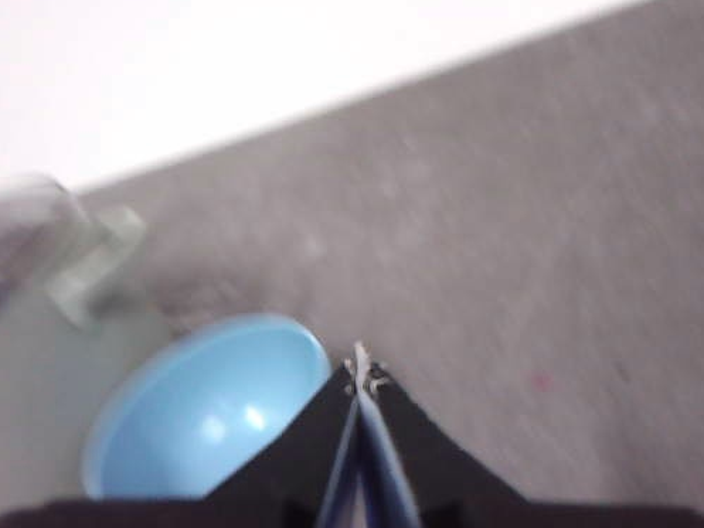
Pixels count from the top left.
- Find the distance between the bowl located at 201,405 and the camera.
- Around 346 mm
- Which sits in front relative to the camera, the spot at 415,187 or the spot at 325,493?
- The spot at 325,493
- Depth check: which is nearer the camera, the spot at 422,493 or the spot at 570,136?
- The spot at 422,493
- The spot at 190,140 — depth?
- Around 813 mm
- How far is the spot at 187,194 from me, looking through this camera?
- Around 717 mm
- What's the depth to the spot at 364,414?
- Around 109 mm
